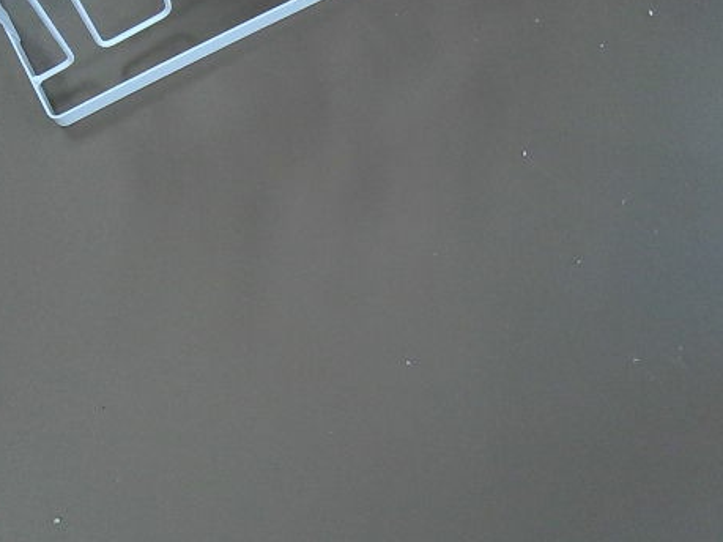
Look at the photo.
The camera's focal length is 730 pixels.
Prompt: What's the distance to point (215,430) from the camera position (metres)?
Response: 0.387 m.

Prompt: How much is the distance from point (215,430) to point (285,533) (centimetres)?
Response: I get 6.5 cm.

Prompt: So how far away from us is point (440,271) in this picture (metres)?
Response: I'd estimate 0.404 m.

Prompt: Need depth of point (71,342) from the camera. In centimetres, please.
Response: Roughly 38.7 cm from the viewpoint.

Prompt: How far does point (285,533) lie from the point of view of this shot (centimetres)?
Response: It's 38.5 cm away.

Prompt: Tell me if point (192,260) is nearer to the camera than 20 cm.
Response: no

